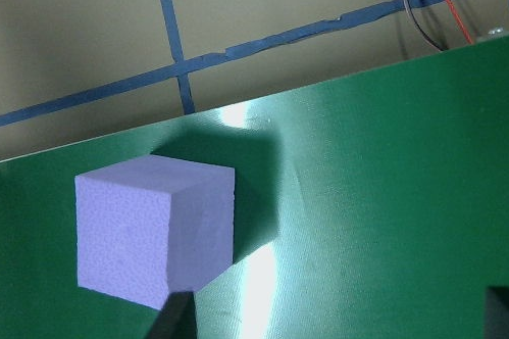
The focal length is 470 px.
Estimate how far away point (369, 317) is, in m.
0.249
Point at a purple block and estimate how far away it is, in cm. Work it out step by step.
Pixel: (151, 232)
Opposite edges: (75, 232), (233, 232)
Size in pixels = 233 - 75 = 158 px
True size ≈ 8.4 cm
Depth = focal length × true size / size in pixels = 470 × 8.4 / 158 = 25.0 cm
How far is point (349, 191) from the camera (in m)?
0.248
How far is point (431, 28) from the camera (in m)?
0.293
